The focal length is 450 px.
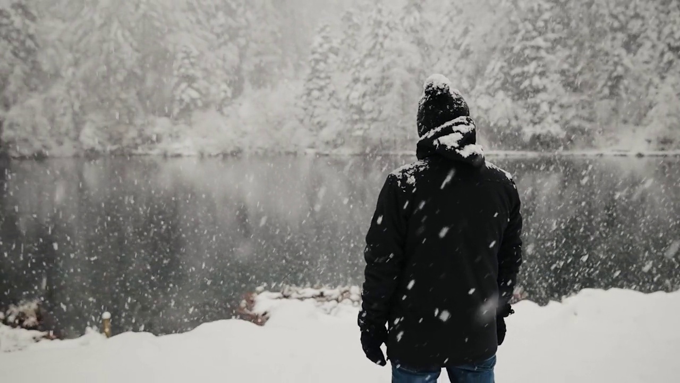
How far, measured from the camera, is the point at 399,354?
5.14 ft

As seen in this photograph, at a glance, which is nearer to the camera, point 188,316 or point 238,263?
point 188,316

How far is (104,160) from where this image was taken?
32.1 metres

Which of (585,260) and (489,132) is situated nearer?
(585,260)

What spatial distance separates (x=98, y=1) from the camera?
37.1m

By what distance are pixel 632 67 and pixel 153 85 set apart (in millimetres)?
35921

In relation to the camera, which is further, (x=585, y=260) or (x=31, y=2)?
(x=31, y=2)

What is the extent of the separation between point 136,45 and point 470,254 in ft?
140

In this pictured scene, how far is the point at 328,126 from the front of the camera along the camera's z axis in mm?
34406

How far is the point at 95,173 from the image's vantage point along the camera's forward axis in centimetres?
2509

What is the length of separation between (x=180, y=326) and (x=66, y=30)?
39.2 m

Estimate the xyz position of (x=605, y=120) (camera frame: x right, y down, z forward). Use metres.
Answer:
(17.84, -4.76, 30.11)

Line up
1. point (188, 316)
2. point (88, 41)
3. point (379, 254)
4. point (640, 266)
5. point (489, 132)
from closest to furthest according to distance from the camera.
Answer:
point (379, 254)
point (188, 316)
point (640, 266)
point (489, 132)
point (88, 41)

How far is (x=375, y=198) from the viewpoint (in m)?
15.7

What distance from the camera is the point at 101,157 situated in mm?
34188

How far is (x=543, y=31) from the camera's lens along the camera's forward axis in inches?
1156

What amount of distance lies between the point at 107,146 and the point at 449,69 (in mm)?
26877

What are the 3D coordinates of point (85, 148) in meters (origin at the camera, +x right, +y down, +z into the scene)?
(-19.63, -3.34, 34.66)

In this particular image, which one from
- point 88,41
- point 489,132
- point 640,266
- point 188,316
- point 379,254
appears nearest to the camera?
point 379,254

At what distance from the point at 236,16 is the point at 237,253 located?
121ft

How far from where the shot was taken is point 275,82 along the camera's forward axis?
4091 centimetres

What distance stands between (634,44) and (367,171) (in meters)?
21.5

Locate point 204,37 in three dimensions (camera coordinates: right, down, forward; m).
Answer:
(-12.17, -13.84, 40.41)
